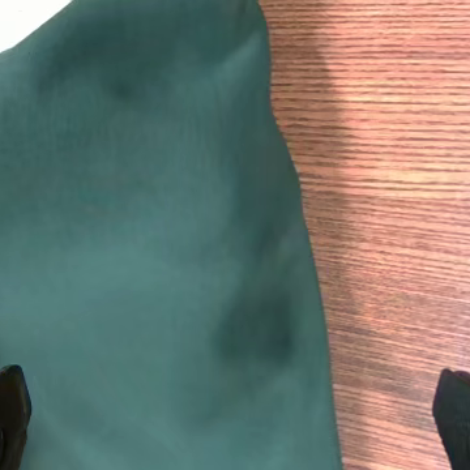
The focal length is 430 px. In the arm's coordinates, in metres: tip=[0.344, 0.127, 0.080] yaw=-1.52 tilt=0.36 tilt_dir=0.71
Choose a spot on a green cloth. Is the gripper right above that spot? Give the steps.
Green cloth: at (69, 240)
Going straight down, the gripper lands at: (290, 286)
Error right in the picture ≈ -0.105 m
Error up in the picture ≈ 0.014 m
Picture right, in the arm's axes = (cos(yaw), sin(yaw)) = (cos(-1.52), sin(-1.52)) = (0.051, -0.999)
Picture up, in the arm's axes = (-sin(yaw), cos(yaw)) = (0.999, 0.051)
Move = error right × picture right + error up × picture up = -0.105 × (0.051, -0.999) + 0.014 × (0.999, 0.051) = (0.009, 0.106) m
New position = tip + move = (0.344, 0.127) + (0.009, 0.106) = (0.353, 0.233) m
Distance to move = √(0.009² + 0.106²) = 0.106 m
Lined up (within 0.02 m)? 0.106 ≥ 0.02, so no
